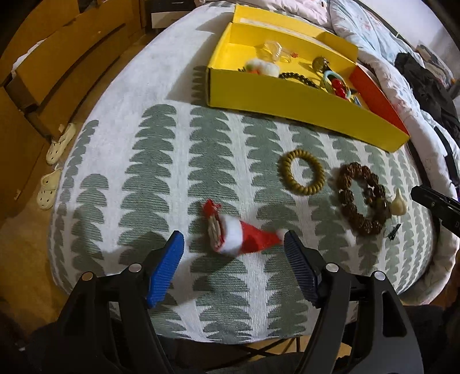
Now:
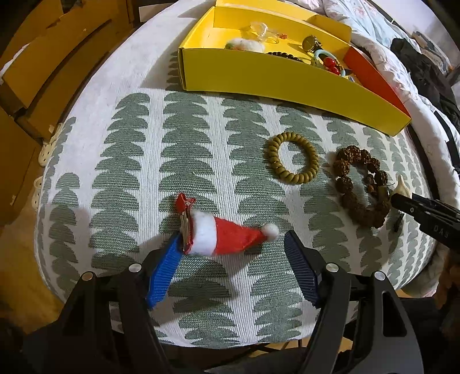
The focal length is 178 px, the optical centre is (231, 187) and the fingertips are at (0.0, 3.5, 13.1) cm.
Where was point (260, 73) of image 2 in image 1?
[278, 96]
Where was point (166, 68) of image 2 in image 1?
[190, 83]
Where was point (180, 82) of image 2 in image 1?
[205, 98]
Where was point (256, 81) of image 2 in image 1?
[273, 103]
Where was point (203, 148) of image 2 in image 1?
[226, 161]
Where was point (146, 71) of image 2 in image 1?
[171, 83]
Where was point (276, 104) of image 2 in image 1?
[288, 123]
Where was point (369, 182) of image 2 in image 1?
[368, 195]
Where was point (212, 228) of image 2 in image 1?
[239, 230]
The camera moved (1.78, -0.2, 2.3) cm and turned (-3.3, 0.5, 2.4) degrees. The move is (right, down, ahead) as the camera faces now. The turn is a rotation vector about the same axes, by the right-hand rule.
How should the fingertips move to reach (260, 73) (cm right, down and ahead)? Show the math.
In image 1: (278, 96)
Lens distortion: large, but it mostly cancels out here
Without the rotation = (278, 96) rotated by (3.3, -0.5, -2.4) degrees = (274, 81)
Parallax in x = 274 - 260 = 14 px
Pixels from centre = 274 - 231 = 43 px
Depth = (focal length × move right - pixels from centre × move ahead) / parallax = (178 × 1.78 - 43 × 2.3) / 14 = (316.84 - 98.9) / 14 = 217.94 / 14 = 15.6 cm
Right of the camera ≈ 3.1 cm
Down from the camera ≈ -11.8 cm
From the fingertips = (right, down, depth) - fingertips = (3.1, -11.8, 15.6) - (0.0, 3.5, 13.1) = (3.1, -15.3, 2.5) cm
Between the fingers? no
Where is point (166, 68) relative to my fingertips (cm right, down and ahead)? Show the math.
In image 1: (190, 83)
Lens distortion: too large to triangulate
Depth by eye ≈ 18.4 cm
Right of the camera ≈ -8.5 cm
Down from the camera ≈ -15.5 cm
From the fingertips = (right, down, depth) - fingertips = (-8.5, -15.5, 18.4) - (0.0, 3.5, 13.1) = (-8.5, -19.0, 5.3) cm
Between the fingers? no
